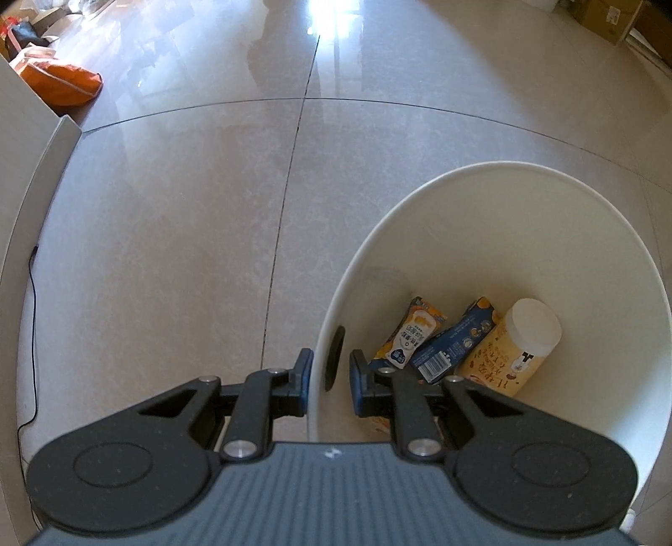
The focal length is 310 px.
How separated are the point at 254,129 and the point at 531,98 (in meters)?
0.52

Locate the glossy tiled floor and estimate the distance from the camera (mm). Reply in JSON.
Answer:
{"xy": [189, 210], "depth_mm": 427}

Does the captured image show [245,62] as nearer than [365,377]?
No

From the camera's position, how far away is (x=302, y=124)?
1.478ft

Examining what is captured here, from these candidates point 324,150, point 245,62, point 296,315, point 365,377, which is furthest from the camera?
point 245,62

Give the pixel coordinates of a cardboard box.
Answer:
(605,16)

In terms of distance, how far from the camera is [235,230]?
0.41 metres

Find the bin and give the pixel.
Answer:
[546,235]

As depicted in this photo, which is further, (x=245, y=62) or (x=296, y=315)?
(x=245, y=62)

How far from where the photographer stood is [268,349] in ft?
1.24

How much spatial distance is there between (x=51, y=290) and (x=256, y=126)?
0.46 metres

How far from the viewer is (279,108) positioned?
46.2 centimetres

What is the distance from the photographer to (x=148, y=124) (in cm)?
48.1

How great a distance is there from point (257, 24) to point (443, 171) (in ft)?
1.82

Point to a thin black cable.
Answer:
(33, 336)

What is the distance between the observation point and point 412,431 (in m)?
0.07

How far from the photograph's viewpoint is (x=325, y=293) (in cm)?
38.9

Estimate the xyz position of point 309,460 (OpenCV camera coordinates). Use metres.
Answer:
(-0.004, 0.036, 0.061)

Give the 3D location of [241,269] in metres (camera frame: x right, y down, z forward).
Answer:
(-0.109, -0.021, 0.402)

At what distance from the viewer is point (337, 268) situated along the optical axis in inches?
15.59

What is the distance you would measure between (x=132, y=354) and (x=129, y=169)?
31.2cm

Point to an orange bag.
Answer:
(62, 81)
